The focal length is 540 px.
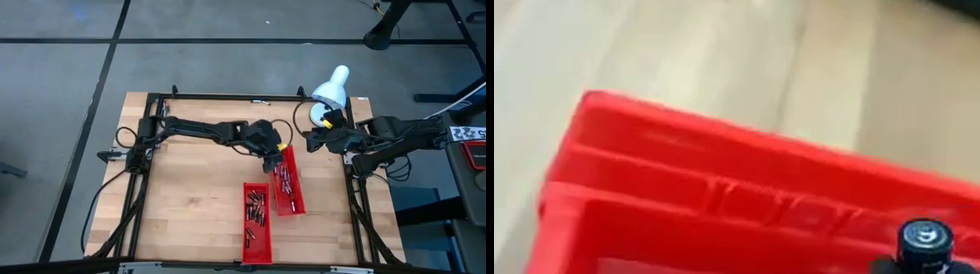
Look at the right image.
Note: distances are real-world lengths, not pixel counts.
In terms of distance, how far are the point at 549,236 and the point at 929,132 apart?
22.7 centimetres

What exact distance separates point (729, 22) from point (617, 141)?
0.571ft

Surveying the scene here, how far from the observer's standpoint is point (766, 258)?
0.757 feet

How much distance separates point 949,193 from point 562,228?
0.14m

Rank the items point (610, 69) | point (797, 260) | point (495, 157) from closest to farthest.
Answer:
point (797, 260), point (495, 157), point (610, 69)

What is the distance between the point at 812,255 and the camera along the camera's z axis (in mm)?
225

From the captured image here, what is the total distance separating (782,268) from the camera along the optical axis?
23.7 centimetres

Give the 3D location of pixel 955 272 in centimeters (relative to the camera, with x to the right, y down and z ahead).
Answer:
(3.9, 2.4, 8.9)

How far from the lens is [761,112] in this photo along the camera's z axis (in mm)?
304

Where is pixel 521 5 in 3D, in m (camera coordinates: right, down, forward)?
(-0.106, -0.065, 0.308)

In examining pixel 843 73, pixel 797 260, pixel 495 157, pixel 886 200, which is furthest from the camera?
pixel 843 73

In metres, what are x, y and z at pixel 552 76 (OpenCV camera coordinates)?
(-0.086, -0.028, 0.289)

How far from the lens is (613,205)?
0.669 ft

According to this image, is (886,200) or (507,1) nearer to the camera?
(886,200)

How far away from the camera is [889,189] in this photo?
185 millimetres

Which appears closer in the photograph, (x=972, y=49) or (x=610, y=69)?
(x=610, y=69)

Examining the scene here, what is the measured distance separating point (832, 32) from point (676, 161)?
201 millimetres

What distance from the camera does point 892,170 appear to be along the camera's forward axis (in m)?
0.18

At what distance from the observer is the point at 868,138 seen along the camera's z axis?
12.23 inches

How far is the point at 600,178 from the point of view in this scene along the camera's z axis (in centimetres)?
19.6

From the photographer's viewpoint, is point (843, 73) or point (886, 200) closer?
point (886, 200)

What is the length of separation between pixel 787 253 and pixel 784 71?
5.19 inches

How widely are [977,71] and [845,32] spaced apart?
102 mm
